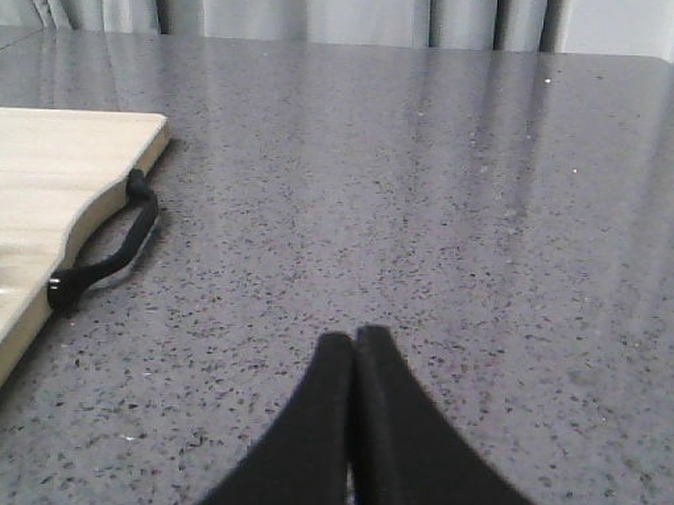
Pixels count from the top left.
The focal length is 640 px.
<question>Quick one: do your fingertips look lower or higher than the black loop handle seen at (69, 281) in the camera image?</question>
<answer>lower</answer>
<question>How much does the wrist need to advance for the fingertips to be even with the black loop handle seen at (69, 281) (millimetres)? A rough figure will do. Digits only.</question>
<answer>129</answer>
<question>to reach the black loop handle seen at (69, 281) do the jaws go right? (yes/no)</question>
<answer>no</answer>
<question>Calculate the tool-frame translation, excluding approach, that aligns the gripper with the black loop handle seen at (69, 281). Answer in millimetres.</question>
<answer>left: 112 / down: 47</answer>
